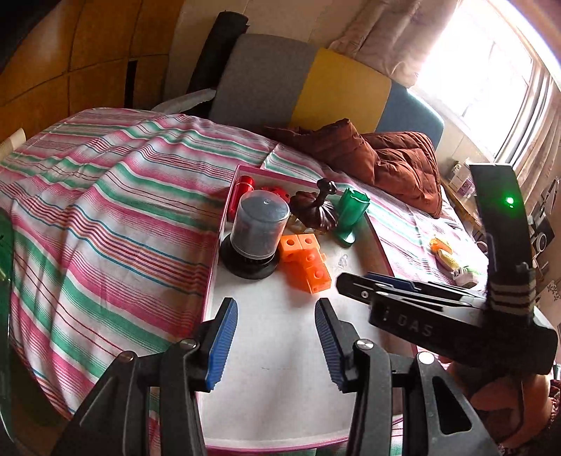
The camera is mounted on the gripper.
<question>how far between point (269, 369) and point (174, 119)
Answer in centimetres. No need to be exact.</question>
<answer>Roughly 51 cm.</answer>
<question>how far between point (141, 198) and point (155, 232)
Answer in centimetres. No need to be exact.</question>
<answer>Roughly 7 cm.</answer>
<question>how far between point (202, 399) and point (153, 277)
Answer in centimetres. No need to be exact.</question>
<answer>Roughly 11 cm.</answer>
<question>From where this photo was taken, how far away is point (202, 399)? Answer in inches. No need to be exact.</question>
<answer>Roughly 5 in.</answer>
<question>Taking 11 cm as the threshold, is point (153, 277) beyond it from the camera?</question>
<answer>Yep.</answer>
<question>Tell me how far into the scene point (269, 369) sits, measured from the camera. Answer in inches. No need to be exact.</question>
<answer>Roughly 6 in.</answer>
